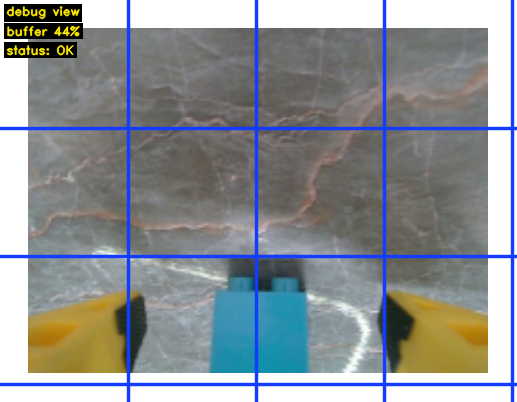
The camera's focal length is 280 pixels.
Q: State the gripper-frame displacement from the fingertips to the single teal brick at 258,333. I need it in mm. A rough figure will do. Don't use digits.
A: one millimetre to the left, seven millimetres down and six millimetres back
